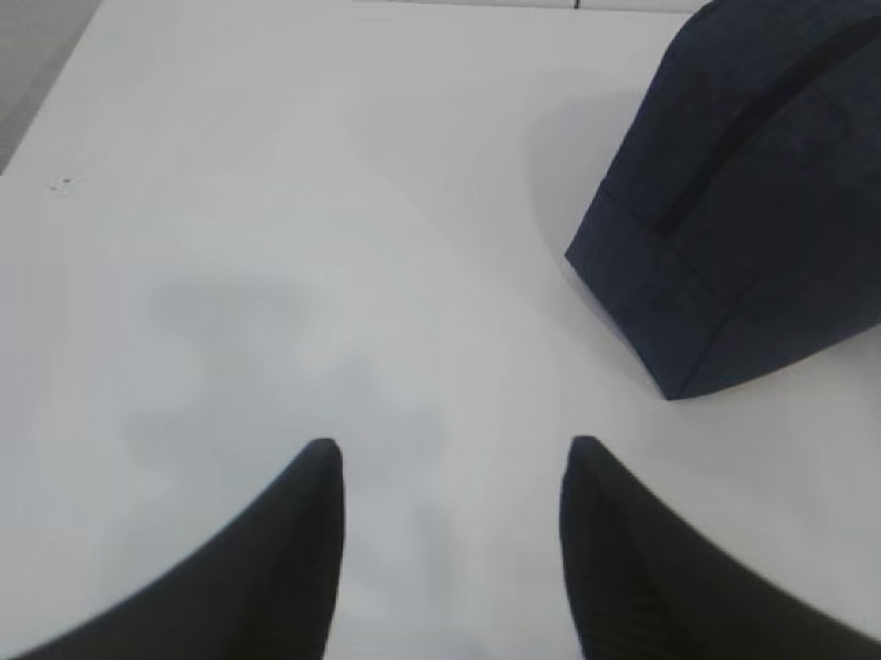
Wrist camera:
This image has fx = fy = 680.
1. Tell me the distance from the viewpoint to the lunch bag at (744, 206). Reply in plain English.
It's roughly 29.0 centimeters from the lens.
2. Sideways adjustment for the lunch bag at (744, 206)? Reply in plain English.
My estimate is 12.5 centimeters right.
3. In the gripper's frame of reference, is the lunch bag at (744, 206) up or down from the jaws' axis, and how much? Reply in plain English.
Moving 0.9 centimeters up aligns it.
